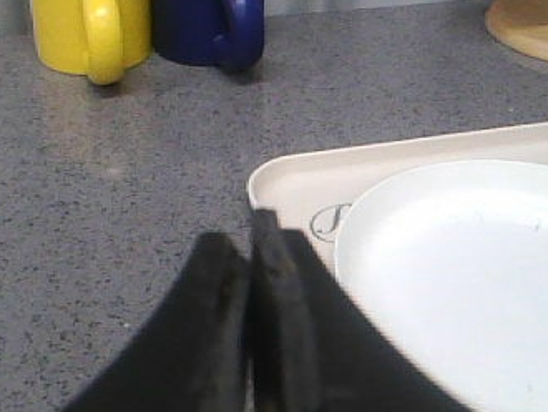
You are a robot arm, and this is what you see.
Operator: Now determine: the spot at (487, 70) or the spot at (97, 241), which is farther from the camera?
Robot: The spot at (487, 70)
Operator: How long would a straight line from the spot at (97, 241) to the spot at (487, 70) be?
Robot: 325 mm
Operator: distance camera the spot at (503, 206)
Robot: 446 mm
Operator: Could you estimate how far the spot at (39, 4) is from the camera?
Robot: 566 mm
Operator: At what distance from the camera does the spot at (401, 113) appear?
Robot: 542 mm
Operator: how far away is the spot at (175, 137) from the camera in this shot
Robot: 511 mm
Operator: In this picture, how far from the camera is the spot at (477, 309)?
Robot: 385 mm
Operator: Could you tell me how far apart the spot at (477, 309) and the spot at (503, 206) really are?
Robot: 83 mm
